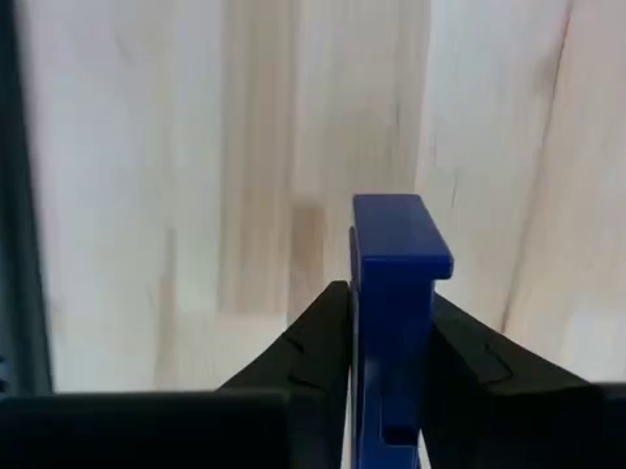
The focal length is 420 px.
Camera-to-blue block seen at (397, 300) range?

73 mm

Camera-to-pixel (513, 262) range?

150 mm

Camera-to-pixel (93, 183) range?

163 mm

